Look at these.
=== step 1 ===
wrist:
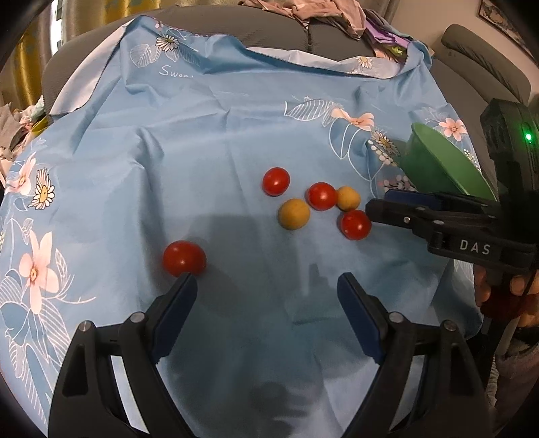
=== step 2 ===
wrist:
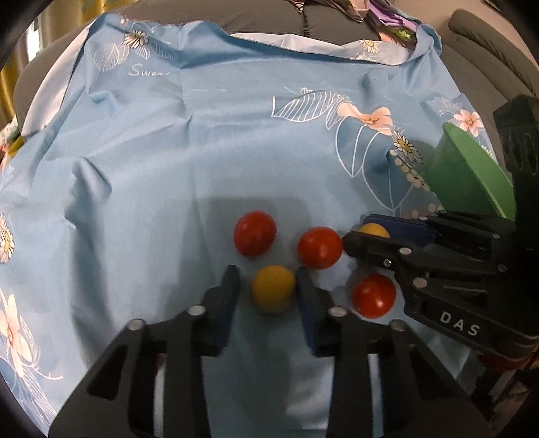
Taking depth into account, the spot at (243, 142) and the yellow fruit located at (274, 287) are 134 millimeters apart.
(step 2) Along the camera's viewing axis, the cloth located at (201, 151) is 170 millimeters out.
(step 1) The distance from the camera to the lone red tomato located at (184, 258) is 128 millimeters.
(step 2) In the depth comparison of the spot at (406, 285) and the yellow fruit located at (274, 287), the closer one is the spot at (406, 285).
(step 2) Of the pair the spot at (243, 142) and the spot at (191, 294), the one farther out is the spot at (243, 142).
